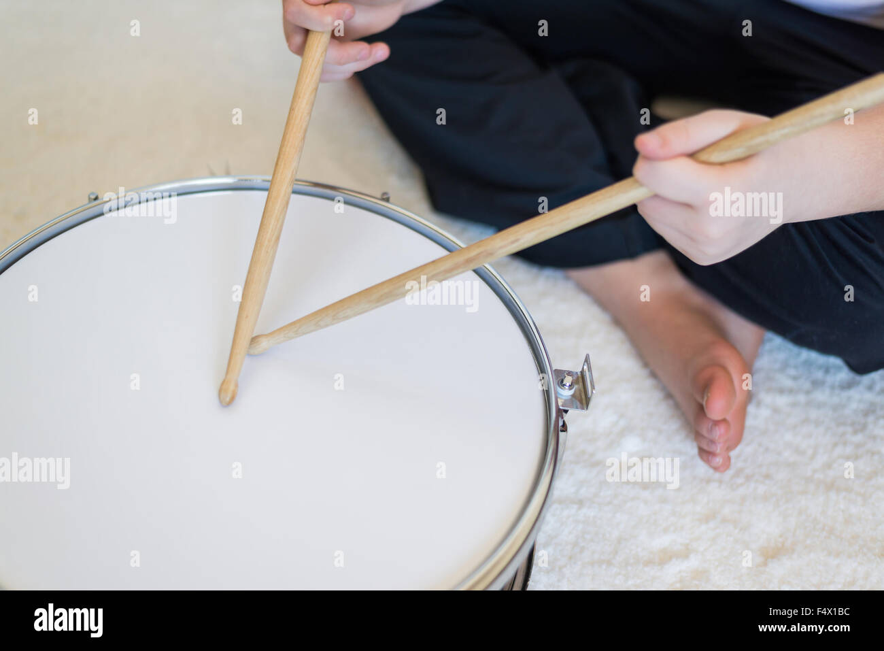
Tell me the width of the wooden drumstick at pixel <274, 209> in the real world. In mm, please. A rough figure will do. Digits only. 12
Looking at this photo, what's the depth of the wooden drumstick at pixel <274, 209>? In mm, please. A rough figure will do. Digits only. 614
